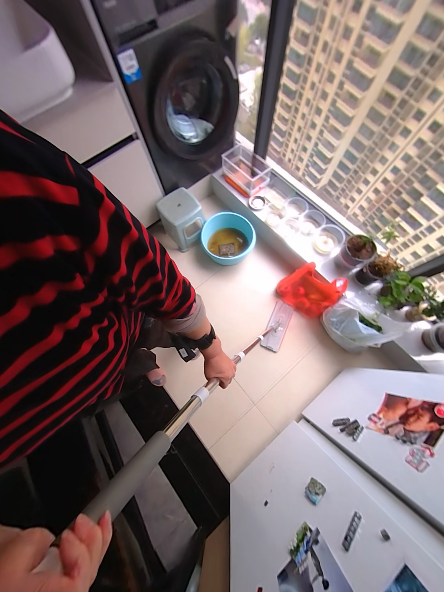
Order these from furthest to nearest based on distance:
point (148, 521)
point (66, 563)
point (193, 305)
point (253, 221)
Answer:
point (253, 221) > point (148, 521) > point (193, 305) > point (66, 563)

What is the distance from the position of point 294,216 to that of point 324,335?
33.45 inches

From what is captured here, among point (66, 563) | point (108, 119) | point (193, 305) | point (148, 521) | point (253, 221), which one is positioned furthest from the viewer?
point (253, 221)

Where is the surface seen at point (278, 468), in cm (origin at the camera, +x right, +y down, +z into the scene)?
(28.7, 87.8, 101.7)

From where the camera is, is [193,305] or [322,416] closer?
[193,305]

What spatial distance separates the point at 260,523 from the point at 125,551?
1.855ft

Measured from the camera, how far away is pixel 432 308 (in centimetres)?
105.6

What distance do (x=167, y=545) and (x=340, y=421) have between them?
108.7 cm

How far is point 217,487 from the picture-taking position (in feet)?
3.529

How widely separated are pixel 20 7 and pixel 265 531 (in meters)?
2.109

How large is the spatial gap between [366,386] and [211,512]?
1.039 m

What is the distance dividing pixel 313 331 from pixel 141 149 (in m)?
1.490

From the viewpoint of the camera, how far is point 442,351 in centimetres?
110.9

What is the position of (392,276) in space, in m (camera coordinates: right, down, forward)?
(0.943, -0.109, 1.104)

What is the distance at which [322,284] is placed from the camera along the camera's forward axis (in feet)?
3.967

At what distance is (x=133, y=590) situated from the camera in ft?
2.095

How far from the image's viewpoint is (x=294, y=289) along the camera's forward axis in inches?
54.28

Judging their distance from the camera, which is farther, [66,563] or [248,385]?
[248,385]

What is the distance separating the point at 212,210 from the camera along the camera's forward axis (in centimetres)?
176.3

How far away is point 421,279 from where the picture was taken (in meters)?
1.007

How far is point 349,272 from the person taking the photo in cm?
129.1

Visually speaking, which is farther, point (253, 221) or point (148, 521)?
point (253, 221)

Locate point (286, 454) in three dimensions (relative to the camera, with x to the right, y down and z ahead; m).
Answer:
(0.333, 0.825, 1.038)
